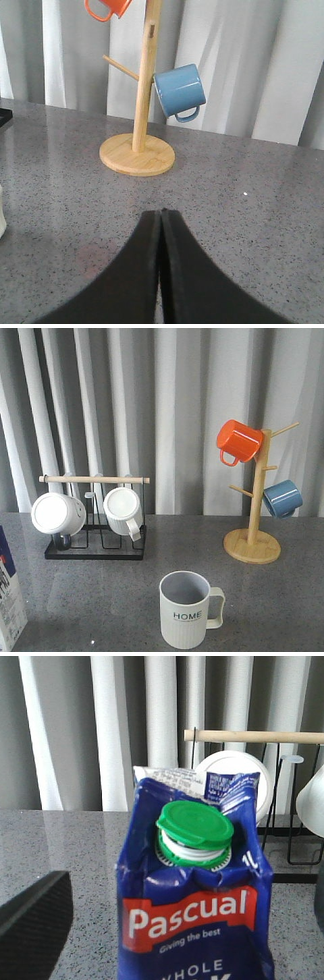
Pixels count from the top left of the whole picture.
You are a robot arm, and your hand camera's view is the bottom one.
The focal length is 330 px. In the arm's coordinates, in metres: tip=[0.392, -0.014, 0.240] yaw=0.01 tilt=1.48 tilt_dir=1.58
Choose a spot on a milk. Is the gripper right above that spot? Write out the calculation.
Milk: pixel (198, 920)
Where the gripper would land: (196, 949)
Offset right in the image ~ 0.000 m
Offset up in the image ~ 0.006 m
Image right, in the arm's axes = (cos(yaw), sin(yaw)) = (cos(0.01), sin(0.01)) = (1.000, 0.010)
Image up, in the arm's axes = (-sin(yaw), cos(yaw)) = (-0.010, 1.000)
Move = offset right * image right + offset up * image up = 0.000 * (1.000, 0.010) + 0.006 * (-0.010, 1.000) = (0.000, 0.006) m
New position = tip + move = (0.392, -0.014) + (0.000, 0.006) = (0.392, -0.008) m
Length of the move = sqrt(0.000**2 + 0.006**2) = 0.006 m
Lined up (within 0.02 m)? 0.006 < 0.02, so yes
